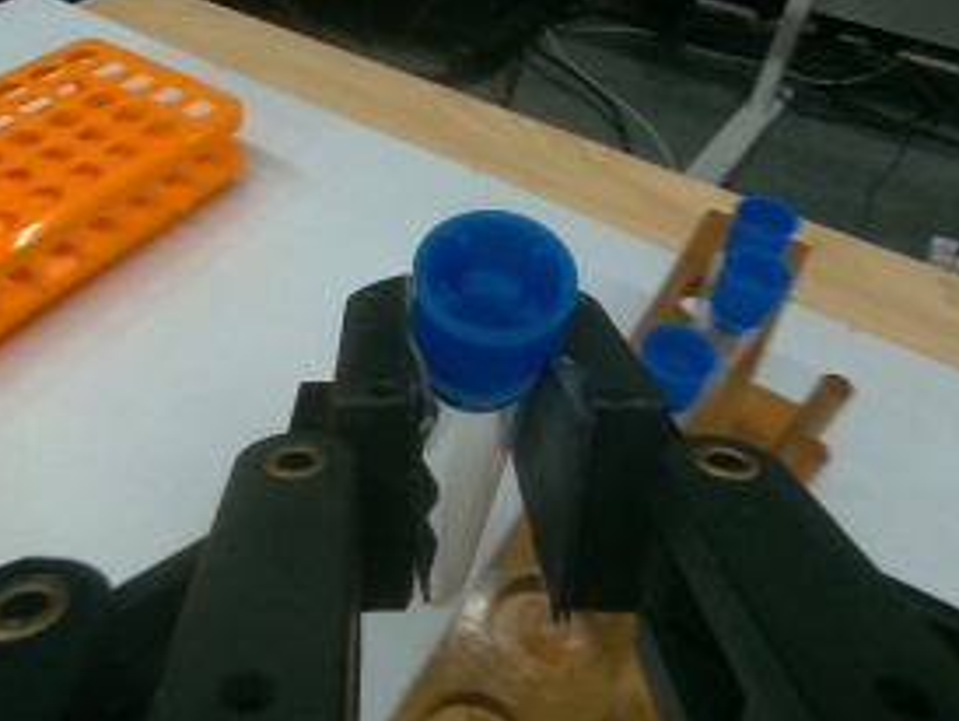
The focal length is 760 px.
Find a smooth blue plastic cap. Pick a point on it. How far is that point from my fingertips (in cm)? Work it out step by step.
Where the fingertips would meet: at (450, 347), depth ≈ 11.2 cm
Smooth blue plastic cap: at (750, 288), depth ≈ 18.2 cm
Ahead = object depth − fingertip depth = 18.2 − 11.2 = 7.0 cm
Right of the fingertips ≈ 7.7 cm
Down from the fingertips ≈ -1.0 cm
Total distance = √(ahead² + right² + down²) = √(7.0² + 7.7² + (-1.0)²) = 10.5 cm
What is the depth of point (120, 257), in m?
0.37
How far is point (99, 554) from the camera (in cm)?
26.3
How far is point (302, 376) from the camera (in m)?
0.32
